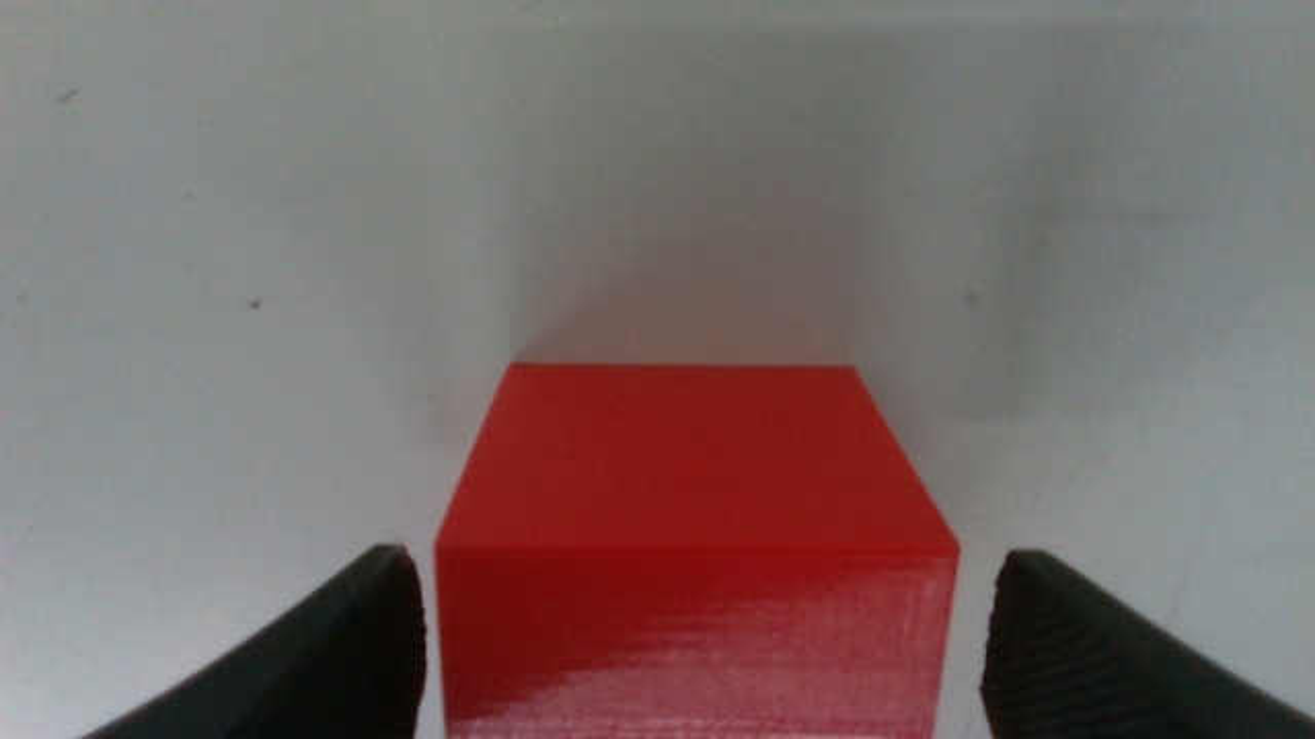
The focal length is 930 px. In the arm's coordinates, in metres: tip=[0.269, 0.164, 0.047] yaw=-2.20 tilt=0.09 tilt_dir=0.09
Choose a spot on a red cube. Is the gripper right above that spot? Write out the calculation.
Red cube: pixel (697, 538)
Where the gripper would land: (708, 615)
Error right in the picture ≈ -0.001 m
Error up in the picture ≈ 0.019 m
Picture right, in the arm's axes = (cos(yaw), sin(yaw)) = (cos(-2.20), sin(-2.20)) = (-0.589, -0.808)
Picture up, in the arm's axes = (-sin(yaw), cos(yaw)) = (0.808, -0.589)
Move = error right · picture right + error up · picture up = -0.001 · (-0.589, -0.808) + 0.019 · (0.808, -0.589) = (0.016, -0.010) m
Target = tip + move = (0.269, 0.164) + (0.016, -0.010) = (0.285, 0.154) m
Length of the move = √(0.016² + (-0.010)²) = 0.019 m
Lined up (within 0.02 m)? 0.019 < 0.02, so yes
